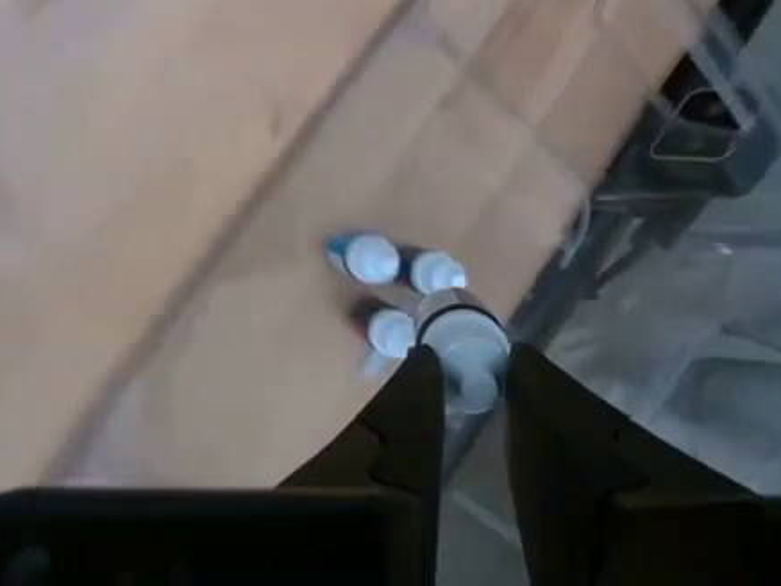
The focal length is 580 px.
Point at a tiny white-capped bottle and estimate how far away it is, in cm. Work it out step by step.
Position in the image: (363, 254)
Endpoints: (363, 233), (363, 283)
Span in the image = 283 - 233 = 50 px
Real span: about 1.9 cm
Depth = focal length * real span / span in the image = 580 * 1.9 / 50 = 22.0 cm
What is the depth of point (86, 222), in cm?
21.1
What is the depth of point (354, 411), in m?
0.264
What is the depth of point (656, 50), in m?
0.300
